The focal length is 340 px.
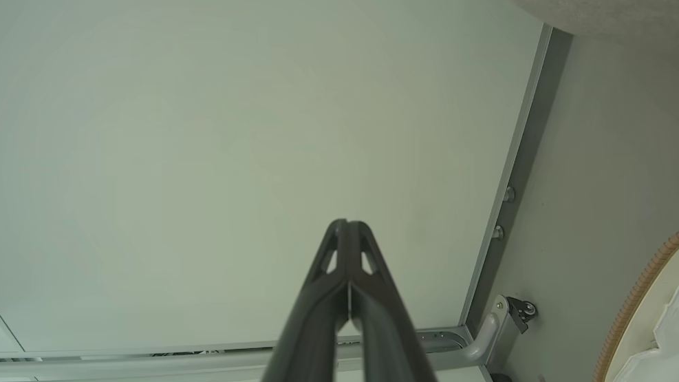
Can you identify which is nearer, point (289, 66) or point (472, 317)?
point (289, 66)

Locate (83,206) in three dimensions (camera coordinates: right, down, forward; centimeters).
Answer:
(-50.3, 3.1, 64.7)

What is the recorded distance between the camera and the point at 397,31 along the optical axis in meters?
0.570

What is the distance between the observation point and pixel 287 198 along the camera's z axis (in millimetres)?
696

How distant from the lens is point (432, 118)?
645mm

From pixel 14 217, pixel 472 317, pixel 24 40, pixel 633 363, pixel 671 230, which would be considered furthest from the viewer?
pixel 472 317

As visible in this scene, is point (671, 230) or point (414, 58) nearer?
point (671, 230)

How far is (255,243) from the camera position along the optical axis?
2.419 feet

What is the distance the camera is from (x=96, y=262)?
2.336ft

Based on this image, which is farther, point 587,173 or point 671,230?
point 587,173

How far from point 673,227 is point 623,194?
89 millimetres

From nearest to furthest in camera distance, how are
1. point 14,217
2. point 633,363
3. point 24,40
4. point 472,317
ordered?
point 633,363 < point 24,40 < point 14,217 < point 472,317

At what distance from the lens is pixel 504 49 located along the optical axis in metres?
0.596

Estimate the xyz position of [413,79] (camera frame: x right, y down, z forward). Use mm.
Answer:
(133, -199, 609)

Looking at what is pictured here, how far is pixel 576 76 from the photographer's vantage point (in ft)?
1.995

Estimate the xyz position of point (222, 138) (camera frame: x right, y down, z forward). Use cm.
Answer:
(-21.6, -9.6, 62.5)

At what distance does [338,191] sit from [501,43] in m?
0.399

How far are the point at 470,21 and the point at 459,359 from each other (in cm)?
72.6

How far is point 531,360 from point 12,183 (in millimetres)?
1125

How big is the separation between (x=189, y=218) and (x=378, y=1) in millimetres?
535

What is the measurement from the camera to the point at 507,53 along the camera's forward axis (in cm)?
60.0

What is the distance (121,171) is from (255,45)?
34.5cm

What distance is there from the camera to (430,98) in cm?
62.8
